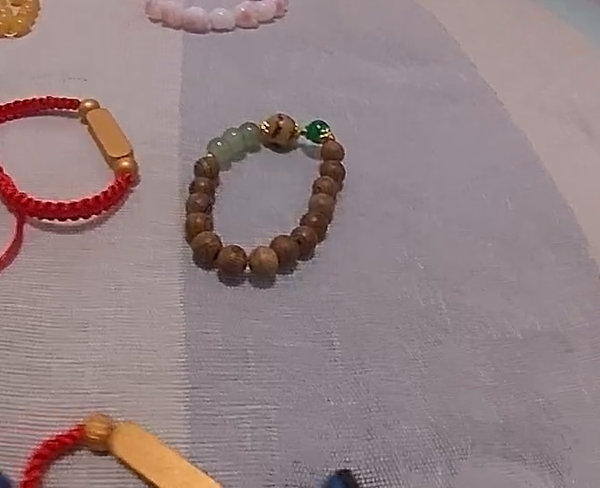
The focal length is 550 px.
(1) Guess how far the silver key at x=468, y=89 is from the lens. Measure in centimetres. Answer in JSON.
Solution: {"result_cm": null}
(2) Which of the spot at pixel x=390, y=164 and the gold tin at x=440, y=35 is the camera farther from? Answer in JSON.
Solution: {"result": null}
(3) Say the depth of the gold bar at x=168, y=473. Measure in centimetres. Answer in JSON.
Solution: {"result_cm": 10.4}
(4) Answer this for the image: the spot at pixel x=126, y=175 closer to the camera than the spot at pixel x=17, y=478? Answer in JSON.
Solution: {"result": false}
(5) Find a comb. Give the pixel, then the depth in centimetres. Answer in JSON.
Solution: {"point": null, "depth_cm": null}
